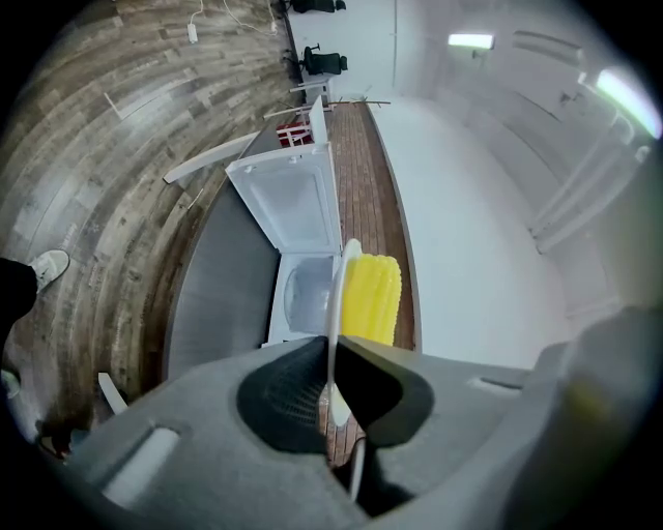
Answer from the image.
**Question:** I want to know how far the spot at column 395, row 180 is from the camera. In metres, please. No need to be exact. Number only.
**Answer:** 1.20

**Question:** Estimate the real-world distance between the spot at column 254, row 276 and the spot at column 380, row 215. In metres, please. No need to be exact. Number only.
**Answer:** 1.06

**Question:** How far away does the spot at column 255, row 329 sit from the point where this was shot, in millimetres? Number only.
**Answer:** 432

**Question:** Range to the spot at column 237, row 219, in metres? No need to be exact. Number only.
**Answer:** 0.36

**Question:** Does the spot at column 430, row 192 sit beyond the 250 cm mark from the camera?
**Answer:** nope

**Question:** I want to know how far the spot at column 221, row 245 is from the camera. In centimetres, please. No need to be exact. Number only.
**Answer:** 31

